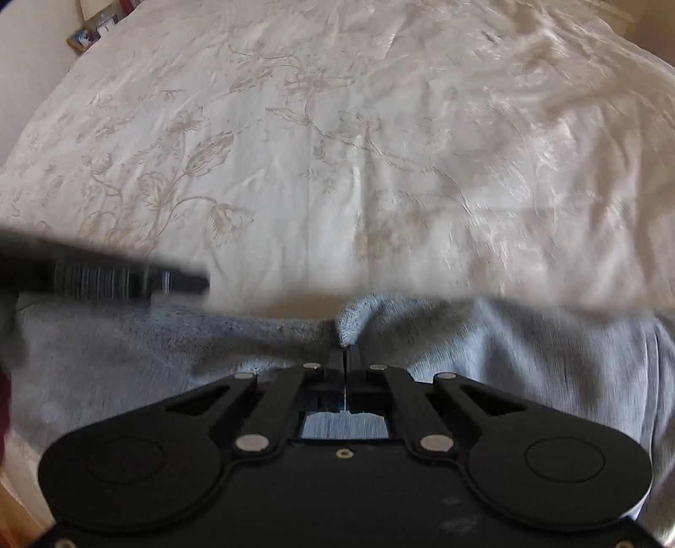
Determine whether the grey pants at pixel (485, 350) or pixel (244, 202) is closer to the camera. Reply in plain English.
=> The grey pants at pixel (485, 350), by the look of it.
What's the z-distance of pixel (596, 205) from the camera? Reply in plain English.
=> Approximately 18.3 cm.
